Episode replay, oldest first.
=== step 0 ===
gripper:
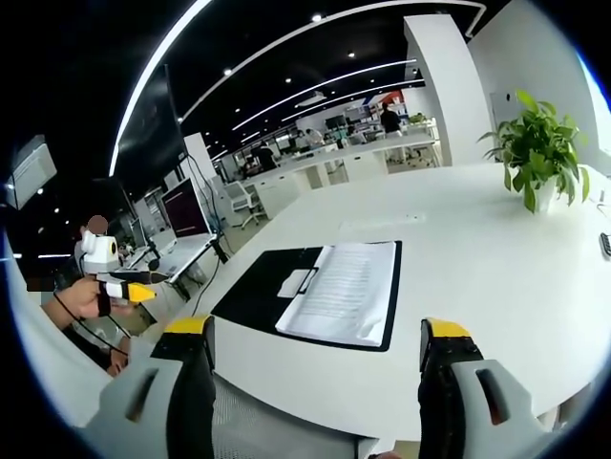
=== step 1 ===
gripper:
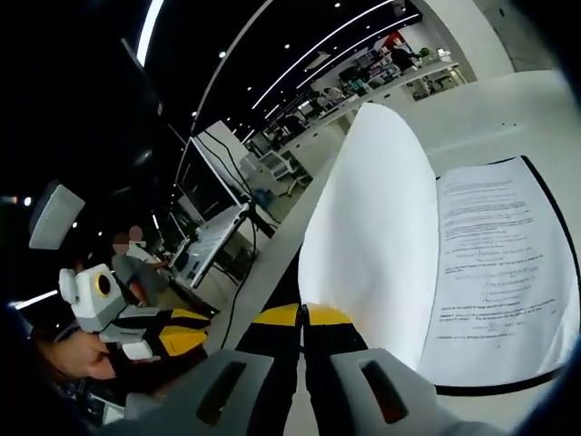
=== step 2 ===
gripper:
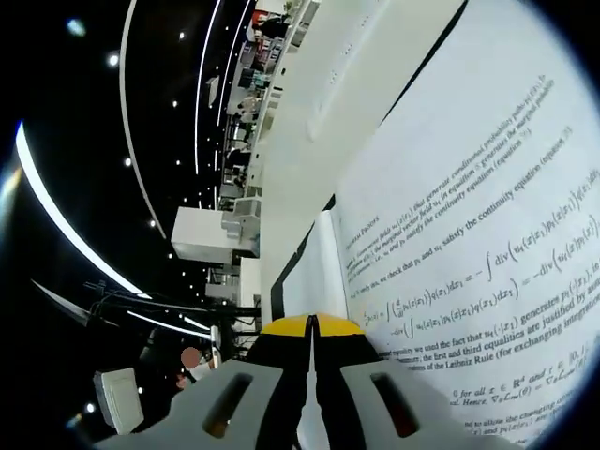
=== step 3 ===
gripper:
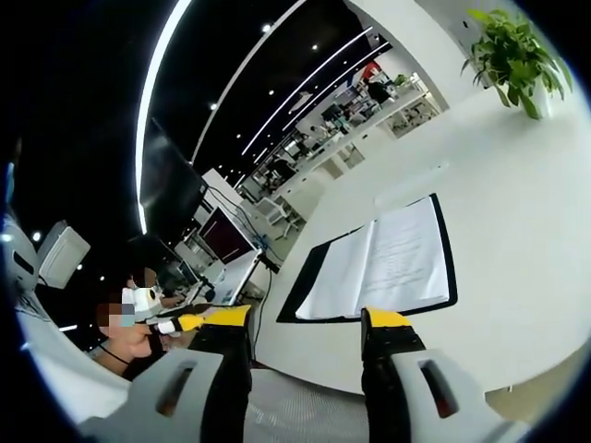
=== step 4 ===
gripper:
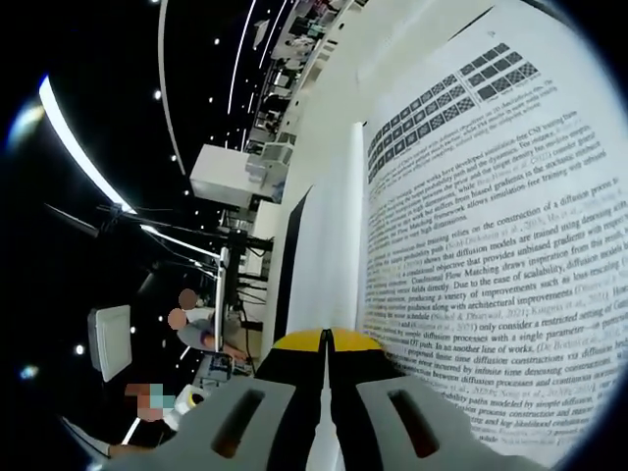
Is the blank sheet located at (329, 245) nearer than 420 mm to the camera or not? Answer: Yes
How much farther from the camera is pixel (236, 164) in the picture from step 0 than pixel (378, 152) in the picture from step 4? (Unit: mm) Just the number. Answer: 4819
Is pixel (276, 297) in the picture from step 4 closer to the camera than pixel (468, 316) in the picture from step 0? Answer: No
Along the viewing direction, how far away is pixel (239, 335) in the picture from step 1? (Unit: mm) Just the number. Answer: 322
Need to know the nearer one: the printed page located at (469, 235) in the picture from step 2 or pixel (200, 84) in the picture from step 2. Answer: printed page located at (469, 235) in the picture from step 2
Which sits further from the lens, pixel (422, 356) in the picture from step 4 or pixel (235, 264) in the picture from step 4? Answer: pixel (235, 264) in the picture from step 4
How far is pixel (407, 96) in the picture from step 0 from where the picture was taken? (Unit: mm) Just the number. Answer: 4917
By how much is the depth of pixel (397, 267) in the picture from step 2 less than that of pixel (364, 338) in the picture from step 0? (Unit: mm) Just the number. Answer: 221
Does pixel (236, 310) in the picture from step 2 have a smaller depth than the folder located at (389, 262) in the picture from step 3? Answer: No
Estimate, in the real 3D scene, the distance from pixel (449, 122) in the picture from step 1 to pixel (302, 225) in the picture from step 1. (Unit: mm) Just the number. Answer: 528
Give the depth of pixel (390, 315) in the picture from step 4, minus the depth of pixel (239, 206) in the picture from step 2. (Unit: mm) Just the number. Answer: -3077
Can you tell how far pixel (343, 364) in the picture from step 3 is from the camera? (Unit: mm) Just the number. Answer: 278
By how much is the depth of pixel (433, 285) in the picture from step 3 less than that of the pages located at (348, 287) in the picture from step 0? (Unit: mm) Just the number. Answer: 164
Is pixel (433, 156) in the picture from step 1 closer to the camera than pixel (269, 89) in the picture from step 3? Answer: Yes
